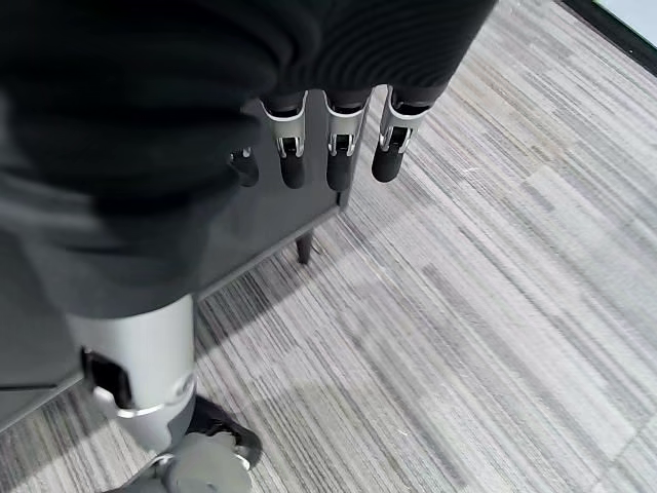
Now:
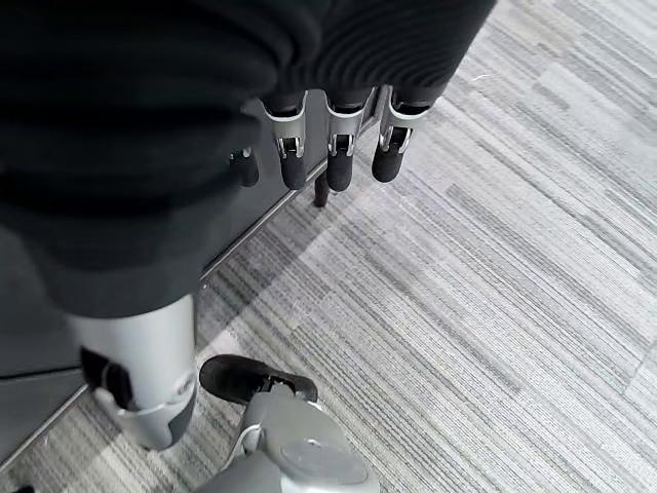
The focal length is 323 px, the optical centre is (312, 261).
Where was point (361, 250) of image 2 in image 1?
[334, 311]
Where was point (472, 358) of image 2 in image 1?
[423, 441]
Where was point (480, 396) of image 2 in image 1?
[425, 484]
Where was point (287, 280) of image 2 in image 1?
[259, 328]
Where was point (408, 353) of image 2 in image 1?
[360, 424]
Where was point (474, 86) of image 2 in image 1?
[464, 177]
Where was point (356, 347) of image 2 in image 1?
[311, 408]
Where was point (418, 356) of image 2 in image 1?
[370, 429]
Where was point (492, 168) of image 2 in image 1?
[471, 255]
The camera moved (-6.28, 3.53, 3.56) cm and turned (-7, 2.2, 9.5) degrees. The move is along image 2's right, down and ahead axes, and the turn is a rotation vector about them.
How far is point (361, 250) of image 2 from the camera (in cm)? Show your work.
Same point in image 1: (334, 311)
Lens distortion: small
With the camera's turn undone = (334, 311) rotated by (7, -2.2, -9.5) degrees = (326, 268)
Parallax in x = 326 - 361 = -35 px
Pixels from centre = 326 - 312 = 14 px
Depth = (focal length * move right - pixels from centre * move ahead) / parallax = (323 * (-6.28) - 14 * 3.56) / (-35) = (-2028.44 - 49.84) / (-35) = -2078.28 / (-35) = 59.4 cm
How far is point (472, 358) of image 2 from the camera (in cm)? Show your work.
Same point in image 1: (423, 441)
Lens distortion: small
With the camera's turn undone = (423, 441) rotated by (7, -2.2, -9.5) degrees = (427, 373)
Parallax in x = 427 - 472 = -45 px
Pixels from centre = 427 - 312 = 115 px
Depth = (focal length * move right - pixels from centre * move ahead) / parallax = (323 * (-6.28) - 115 * 3.56) / (-45) = (-2028.44 - 409.4) / (-45) = -2437.84 / (-45) = 54.2 cm
